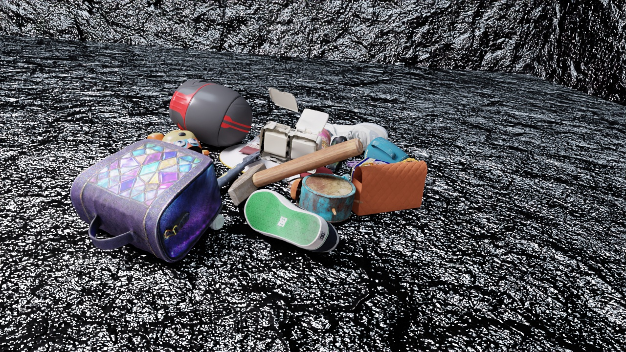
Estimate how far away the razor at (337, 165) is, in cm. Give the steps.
Opposite edges: (343, 136), (333, 172)
Physical size parallel to the image plane: about 10.4 cm
Size in the image = sqrt((343 - 333)^2 + (172 - 136)^2) = 37 px
Focal length: about 450 px
Depth = focal length * physical size / size in the image = 450 * 10.4 / 37 = 126.5 cm
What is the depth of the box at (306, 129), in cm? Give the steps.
Opposite edges: (277, 89), (277, 162)
Physical size parallel to the image plane: about 16.8 cm
Size in the image = 162 - 89 = 73 px
Depth = focal length * physical size / size in the image = 450 * 16.8 / 73 = 103.6 cm
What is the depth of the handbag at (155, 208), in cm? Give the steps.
Opposite edges: (70, 198), (221, 198)
Physical size parallel to the image plane: about 26.7 cm
Size in the image = 221 - 70 = 151 px
Depth = focal length * physical size / size in the image = 450 * 26.7 / 151 = 79.6 cm
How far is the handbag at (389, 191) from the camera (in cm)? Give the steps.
Opposite edges: (351, 182), (426, 174)
Physical size parallel to the image plane: about 17.0 cm
Size in the image = sqrt((426 - 351)^2 + (182 - 174)^2) = 75 px
Depth = focal length * physical size / size in the image = 450 * 17.0 / 75 = 102.0 cm
